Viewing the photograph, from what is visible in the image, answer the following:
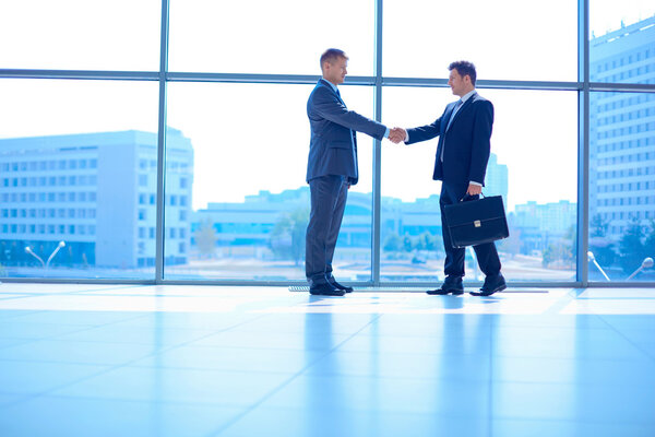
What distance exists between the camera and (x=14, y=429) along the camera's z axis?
1.10 meters

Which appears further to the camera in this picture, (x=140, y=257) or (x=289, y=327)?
(x=140, y=257)

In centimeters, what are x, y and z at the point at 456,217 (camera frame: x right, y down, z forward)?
(71, 0, 368)

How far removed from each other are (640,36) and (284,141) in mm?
2637

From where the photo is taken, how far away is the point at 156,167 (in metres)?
4.44

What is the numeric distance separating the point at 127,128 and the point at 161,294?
2.09 m

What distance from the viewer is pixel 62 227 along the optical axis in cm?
532

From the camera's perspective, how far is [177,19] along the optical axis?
4.49 m

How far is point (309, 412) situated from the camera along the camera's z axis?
4.02 ft

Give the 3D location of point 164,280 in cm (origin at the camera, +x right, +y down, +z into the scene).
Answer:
(-110, 41, 449)

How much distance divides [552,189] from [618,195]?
1.58 feet

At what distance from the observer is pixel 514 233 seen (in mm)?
4773

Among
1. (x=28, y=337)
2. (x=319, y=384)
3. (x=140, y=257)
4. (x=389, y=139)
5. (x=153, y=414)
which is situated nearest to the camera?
(x=153, y=414)

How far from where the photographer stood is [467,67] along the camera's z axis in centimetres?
390

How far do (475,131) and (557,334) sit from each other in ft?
5.76

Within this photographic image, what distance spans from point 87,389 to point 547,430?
908mm

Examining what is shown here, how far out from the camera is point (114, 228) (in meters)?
5.93

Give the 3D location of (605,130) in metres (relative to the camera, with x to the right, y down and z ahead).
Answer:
(1.91, -0.60, 4.59)

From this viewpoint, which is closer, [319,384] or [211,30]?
[319,384]

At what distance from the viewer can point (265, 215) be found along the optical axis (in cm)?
511

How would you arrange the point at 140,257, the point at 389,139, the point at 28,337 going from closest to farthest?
the point at 28,337
the point at 389,139
the point at 140,257

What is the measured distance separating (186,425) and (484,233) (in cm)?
275

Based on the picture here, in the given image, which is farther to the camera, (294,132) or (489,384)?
(294,132)
